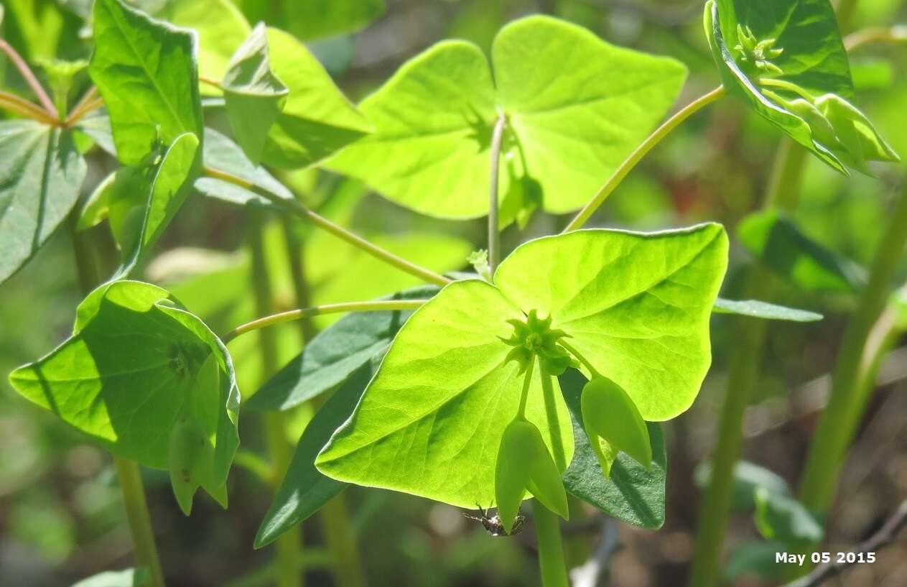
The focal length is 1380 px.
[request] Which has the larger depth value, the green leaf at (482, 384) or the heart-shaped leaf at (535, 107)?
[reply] The heart-shaped leaf
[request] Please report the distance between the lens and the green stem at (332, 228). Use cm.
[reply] 9.5cm
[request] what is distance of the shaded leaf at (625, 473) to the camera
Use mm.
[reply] 86mm
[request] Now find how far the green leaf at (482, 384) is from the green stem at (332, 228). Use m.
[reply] 0.017m
